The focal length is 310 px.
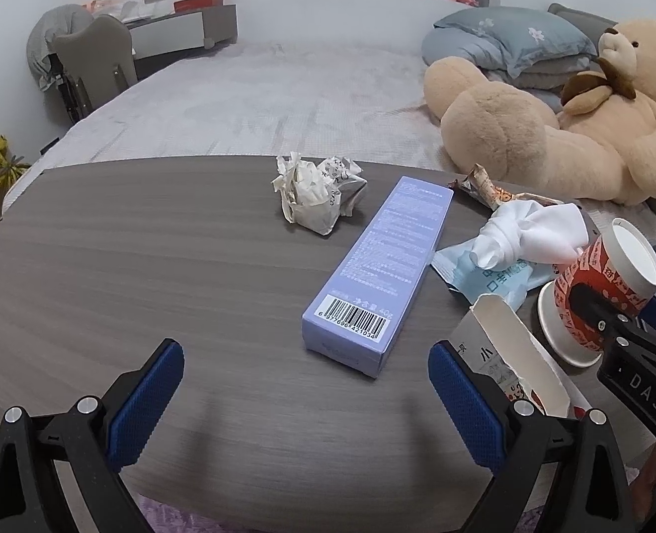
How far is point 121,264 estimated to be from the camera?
19.7cm

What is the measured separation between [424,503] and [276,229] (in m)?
0.206

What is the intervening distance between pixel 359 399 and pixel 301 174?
15.7cm

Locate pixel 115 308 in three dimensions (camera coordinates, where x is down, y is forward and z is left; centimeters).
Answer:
(3.0, 17.1, 14.5)

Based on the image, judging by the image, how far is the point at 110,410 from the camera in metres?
0.061

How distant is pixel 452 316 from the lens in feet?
0.608

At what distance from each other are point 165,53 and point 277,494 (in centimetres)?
163.4

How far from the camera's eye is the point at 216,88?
75.0 centimetres

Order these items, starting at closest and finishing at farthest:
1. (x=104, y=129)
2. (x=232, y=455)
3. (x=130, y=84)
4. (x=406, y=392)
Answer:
(x=232, y=455), (x=406, y=392), (x=104, y=129), (x=130, y=84)

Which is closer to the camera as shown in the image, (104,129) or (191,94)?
(104,129)

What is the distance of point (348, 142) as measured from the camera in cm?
52.5

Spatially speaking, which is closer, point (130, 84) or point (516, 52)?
point (516, 52)

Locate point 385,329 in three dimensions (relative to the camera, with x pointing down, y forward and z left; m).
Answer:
(0.029, 0.139, -0.027)

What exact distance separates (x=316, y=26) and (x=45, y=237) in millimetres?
1655

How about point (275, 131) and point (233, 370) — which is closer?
point (233, 370)

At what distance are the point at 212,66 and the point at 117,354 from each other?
1208 mm

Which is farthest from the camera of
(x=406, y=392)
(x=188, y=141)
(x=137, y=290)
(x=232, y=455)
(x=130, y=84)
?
(x=130, y=84)

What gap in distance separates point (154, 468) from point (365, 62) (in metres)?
1.347

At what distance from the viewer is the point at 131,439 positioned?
0.203 feet

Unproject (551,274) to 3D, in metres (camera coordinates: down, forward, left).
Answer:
(0.008, 0.190, -0.173)

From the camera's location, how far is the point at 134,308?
0.174m

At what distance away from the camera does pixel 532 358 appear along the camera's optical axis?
4.99 inches

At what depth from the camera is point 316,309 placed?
0.149 metres
